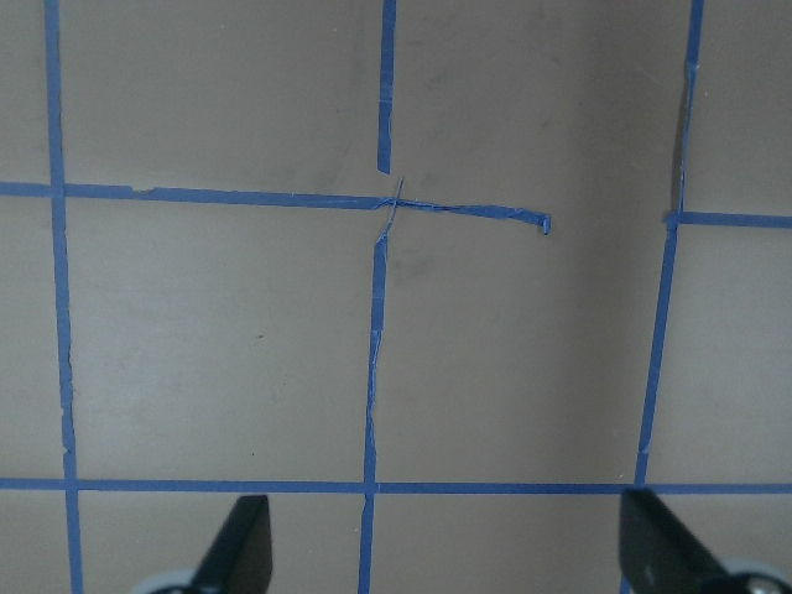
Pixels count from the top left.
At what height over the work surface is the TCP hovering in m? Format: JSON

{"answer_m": 0.302}

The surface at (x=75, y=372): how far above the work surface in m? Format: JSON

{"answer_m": 0.000}

